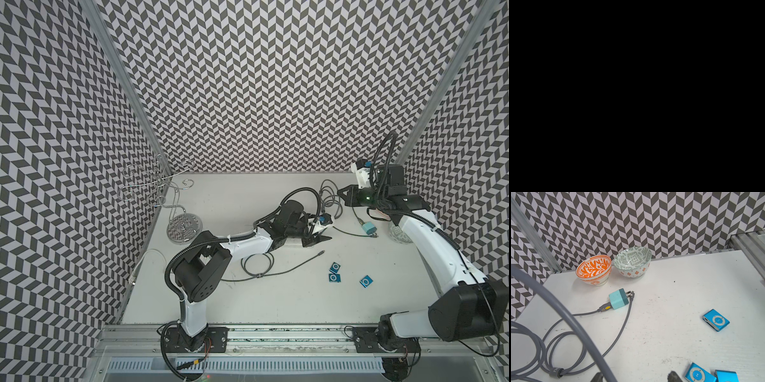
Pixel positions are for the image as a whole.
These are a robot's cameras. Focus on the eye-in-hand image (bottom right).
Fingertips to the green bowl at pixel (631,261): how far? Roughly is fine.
38 cm.
